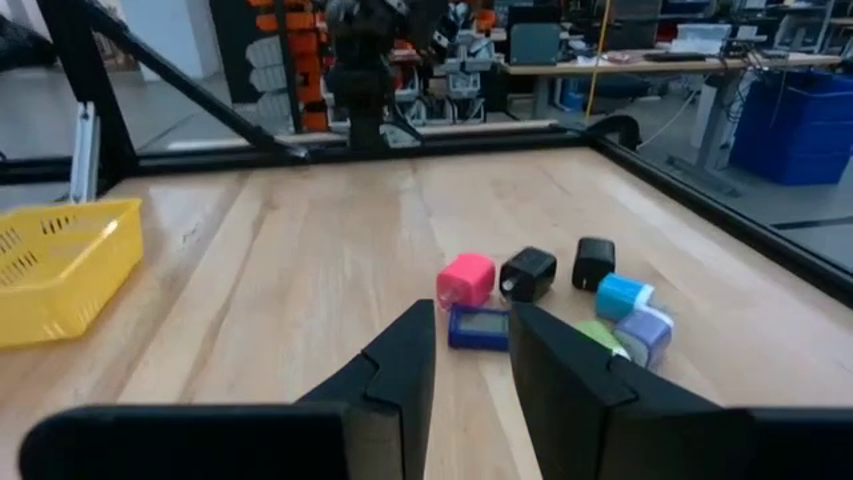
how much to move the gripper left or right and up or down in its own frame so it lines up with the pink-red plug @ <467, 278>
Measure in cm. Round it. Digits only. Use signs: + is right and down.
[2, 8]

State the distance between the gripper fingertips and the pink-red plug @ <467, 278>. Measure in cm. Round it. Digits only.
22

